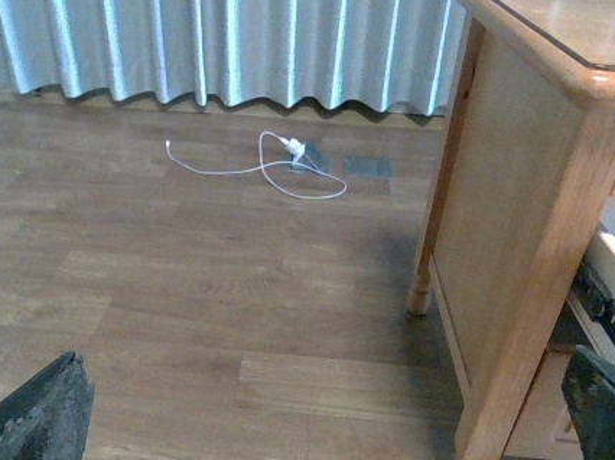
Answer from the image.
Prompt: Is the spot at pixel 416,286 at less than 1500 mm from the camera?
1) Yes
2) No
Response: 1)

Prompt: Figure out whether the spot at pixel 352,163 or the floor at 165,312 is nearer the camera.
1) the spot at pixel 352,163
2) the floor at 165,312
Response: 2)

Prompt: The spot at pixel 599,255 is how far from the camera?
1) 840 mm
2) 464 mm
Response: 2)

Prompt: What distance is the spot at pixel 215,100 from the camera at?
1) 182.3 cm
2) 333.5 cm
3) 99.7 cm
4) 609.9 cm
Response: 1)

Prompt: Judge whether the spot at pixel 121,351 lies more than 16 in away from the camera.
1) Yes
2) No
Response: 1)

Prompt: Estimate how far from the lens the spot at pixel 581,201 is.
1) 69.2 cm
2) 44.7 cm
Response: 2)

